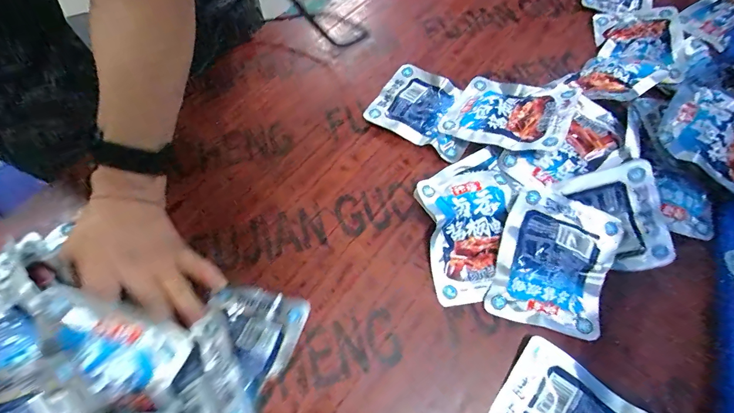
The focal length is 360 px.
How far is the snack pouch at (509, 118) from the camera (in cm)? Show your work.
Edges: (446, 113), (570, 125)
Physical size ≈ 14.0 cm
Apparent size = √((570 - 446)² + (125 - 113)²) = 125 px
Depth = focal length · physical size / apparent size = 360 · 14.0 / 125 = 40.3 cm
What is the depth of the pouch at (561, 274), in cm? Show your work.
Edges: (574, 200), (539, 327)
Physical size ≈ 11.9 cm
Apparent size = √((574 - 539)² + (327 - 200)²) = 132 px
Depth = focal length · physical size / apparent size = 360 · 11.9 / 132 = 32.5 cm
